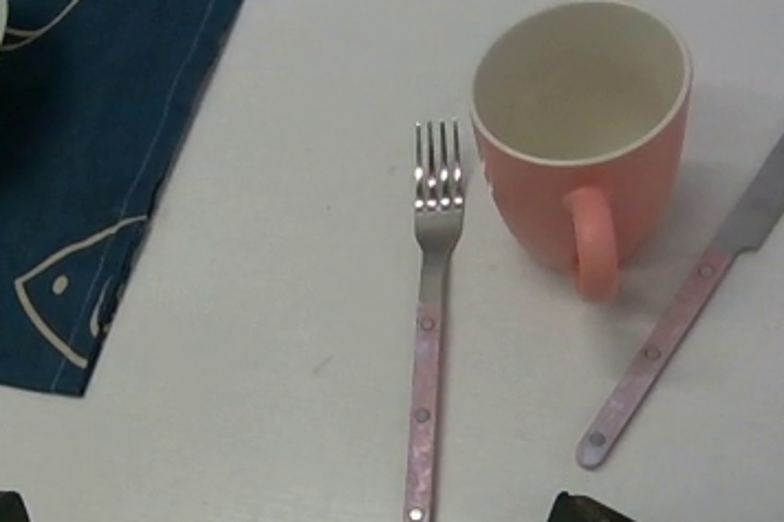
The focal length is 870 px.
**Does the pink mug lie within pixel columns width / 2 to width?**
Yes.

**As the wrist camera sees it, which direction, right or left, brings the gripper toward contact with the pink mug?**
Right.

